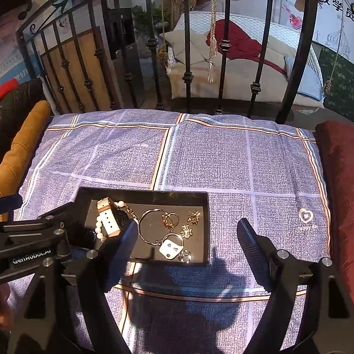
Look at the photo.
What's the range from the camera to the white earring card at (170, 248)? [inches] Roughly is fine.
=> Roughly 8 inches from the viewpoint.
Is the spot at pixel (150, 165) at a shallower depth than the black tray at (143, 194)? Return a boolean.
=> False
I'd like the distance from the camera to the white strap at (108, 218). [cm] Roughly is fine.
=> Estimated at 19 centimeters.
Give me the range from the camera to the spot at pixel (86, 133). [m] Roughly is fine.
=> Roughly 0.36 meters.
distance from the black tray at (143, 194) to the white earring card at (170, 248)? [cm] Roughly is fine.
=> Estimated: 8 centimeters.
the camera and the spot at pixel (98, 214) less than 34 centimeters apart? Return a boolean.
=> True
